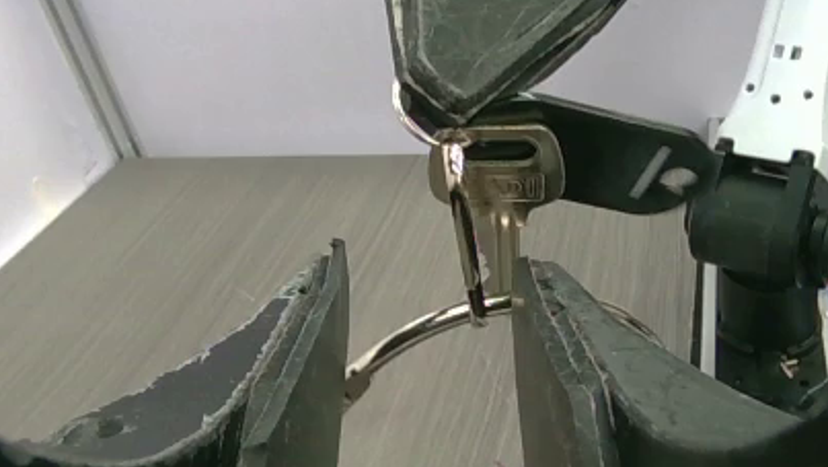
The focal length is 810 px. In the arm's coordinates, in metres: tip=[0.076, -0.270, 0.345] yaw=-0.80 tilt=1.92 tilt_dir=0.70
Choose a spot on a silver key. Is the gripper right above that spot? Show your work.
Silver key: at (496, 173)
Where the gripper would land: below the picture
Gap right in the picture ≈ 0.015 m
Gap up in the picture ≈ 0.004 m
Picture right, in the arm's axes = (cos(yaw), sin(yaw)) = (cos(-0.80), sin(-0.80)) = (0.697, -0.717)
Picture up, in the arm's axes = (-sin(yaw), cos(yaw)) = (0.717, 0.697)
Move = gap right × picture right + gap up × picture up = 0.015 × (0.697, -0.717) + 0.004 × (0.717, 0.697) = (0.013, -0.008) m
Goal = tip + move = (0.076, -0.270) + (0.013, -0.008) = (0.089, -0.278) m
Length of the move = √(0.013² + (-0.008)²) = 0.015 m
Lined up (within 0.02 m)? 0.015 < 0.02, so yes
